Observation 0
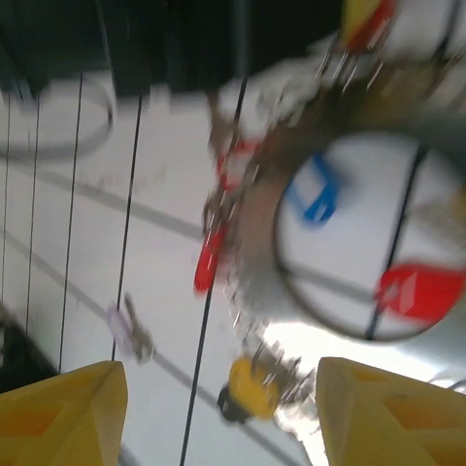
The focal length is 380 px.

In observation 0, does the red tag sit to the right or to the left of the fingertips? right
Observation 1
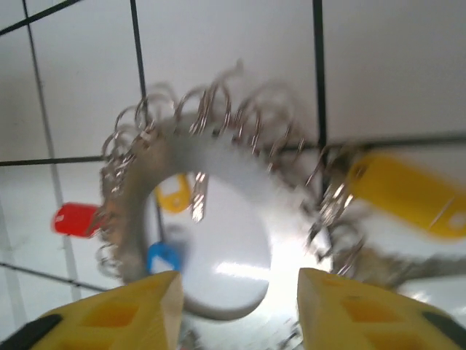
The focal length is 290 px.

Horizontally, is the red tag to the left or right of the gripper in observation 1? left
